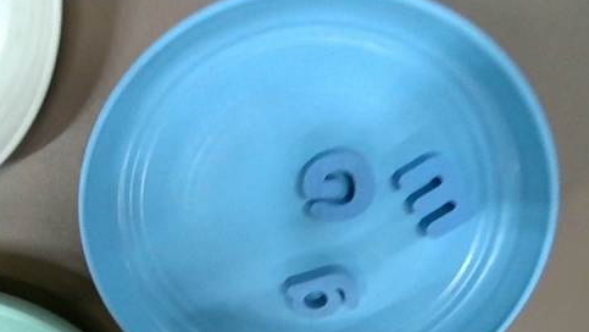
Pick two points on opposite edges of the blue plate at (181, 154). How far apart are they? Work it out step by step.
Real span ≈ 19.1 cm
Edges: (91, 135), (552, 236)
Span in pixels = √((552 − 91)² + (236 − 135)²) = 472 px
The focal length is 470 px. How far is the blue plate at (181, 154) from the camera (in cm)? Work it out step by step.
Depth = focal length × real span / span in pixels = 470 × 19.1 / 472 = 19.0 cm
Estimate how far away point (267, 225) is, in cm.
21.7
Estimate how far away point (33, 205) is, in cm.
22.3
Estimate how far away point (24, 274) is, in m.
0.238
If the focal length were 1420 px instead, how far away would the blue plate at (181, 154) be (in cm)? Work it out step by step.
Depth = focal length × real span / span in pixels = 1420 × 19.1 / 472 = 57.5 cm
